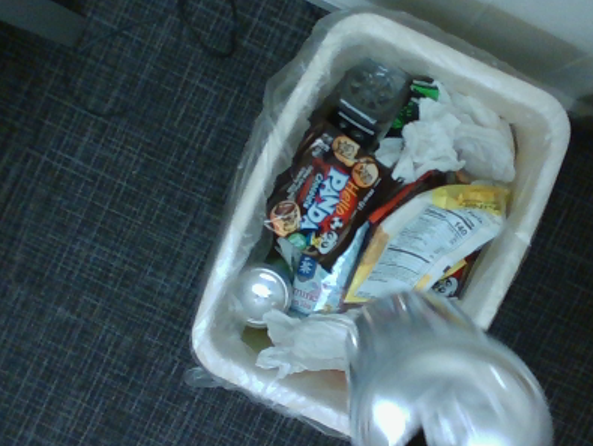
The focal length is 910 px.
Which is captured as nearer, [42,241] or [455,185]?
[455,185]

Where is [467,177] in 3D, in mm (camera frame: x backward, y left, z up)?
(-834, -158, 42)

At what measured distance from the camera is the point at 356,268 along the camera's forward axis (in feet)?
2.751

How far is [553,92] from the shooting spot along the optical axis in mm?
1041

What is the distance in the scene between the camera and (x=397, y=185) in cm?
82.7

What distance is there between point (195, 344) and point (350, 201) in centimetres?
18.4

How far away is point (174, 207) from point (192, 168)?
0.183 feet

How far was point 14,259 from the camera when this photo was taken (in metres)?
1.200

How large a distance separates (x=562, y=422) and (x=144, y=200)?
613 mm

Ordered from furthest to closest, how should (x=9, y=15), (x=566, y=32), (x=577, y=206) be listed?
(x=577, y=206)
(x=9, y=15)
(x=566, y=32)

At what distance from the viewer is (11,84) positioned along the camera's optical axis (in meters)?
1.179

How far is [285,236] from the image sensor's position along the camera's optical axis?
0.814 m

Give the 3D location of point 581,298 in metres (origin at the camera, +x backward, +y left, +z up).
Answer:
(-1.165, -0.367, -0.097)

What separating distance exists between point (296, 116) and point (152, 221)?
46.8cm

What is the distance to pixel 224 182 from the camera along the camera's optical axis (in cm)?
117.6

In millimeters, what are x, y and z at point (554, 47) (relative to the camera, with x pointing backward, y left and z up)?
(-832, -238, 162)

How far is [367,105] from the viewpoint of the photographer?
2.731 feet

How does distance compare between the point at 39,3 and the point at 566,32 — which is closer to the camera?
the point at 566,32

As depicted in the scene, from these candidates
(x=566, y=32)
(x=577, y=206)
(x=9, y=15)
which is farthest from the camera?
(x=577, y=206)

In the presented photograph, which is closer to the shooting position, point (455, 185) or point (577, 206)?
point (455, 185)

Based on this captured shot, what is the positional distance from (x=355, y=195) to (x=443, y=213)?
0.081 meters

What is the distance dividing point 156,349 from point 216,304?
44.0 cm

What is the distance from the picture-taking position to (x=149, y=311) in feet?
3.919
